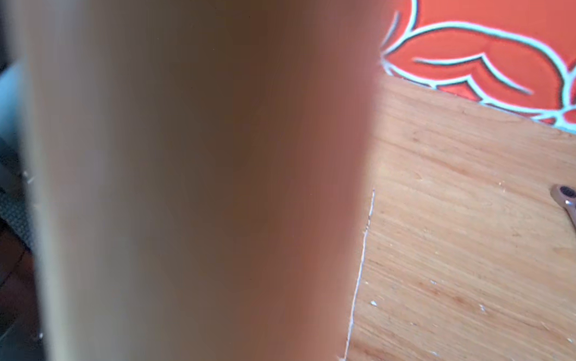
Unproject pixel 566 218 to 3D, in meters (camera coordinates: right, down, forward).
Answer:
(0.248, 0.036, 0.425)

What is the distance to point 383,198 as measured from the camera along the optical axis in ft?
1.30

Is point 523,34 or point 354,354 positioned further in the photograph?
point 523,34

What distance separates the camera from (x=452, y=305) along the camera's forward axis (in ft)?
1.10

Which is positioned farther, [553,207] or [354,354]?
[553,207]

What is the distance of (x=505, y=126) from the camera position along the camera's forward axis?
50.1 cm

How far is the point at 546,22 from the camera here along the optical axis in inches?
19.17

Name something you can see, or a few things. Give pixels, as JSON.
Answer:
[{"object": "handle", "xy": [196, 205]}]

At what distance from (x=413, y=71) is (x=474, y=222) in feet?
0.76

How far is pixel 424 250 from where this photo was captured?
14.44 inches

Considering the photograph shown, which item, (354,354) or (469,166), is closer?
(354,354)

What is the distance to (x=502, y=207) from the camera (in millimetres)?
420

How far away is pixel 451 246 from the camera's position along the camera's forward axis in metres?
0.38

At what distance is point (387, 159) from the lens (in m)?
0.43

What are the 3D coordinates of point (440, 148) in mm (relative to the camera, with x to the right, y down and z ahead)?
(155, -30, 460)

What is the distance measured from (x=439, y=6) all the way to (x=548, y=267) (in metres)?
0.29

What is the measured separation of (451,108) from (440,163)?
0.306 feet

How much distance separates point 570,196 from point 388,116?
0.18m
